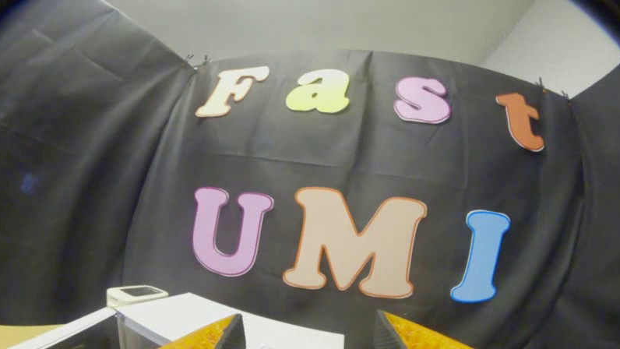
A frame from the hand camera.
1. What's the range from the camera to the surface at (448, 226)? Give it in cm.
58.5 cm
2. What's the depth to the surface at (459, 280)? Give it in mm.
536 mm
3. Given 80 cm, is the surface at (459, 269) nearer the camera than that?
yes
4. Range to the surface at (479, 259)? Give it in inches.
21.2 in
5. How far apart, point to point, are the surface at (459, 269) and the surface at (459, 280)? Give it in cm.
3.6 cm
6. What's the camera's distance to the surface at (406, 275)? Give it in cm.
57.0 cm
